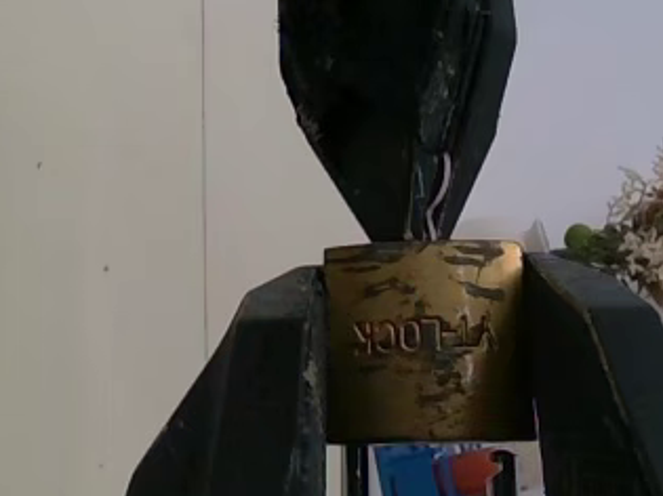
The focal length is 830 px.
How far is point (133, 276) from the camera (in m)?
0.33
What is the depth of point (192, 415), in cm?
7.2
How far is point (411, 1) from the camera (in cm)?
10.5
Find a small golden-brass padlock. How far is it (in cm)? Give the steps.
Pixel: (424, 316)
Endpoints: (427, 244), (430, 439)
Span in the image = sqrt((430 - 427)**2 + (439 - 244)**2) = 195 px
Physical span ~ 2.2 cm
Depth = focal length * physical span / span in the image = 830 * 2.2 / 195 = 9.4 cm
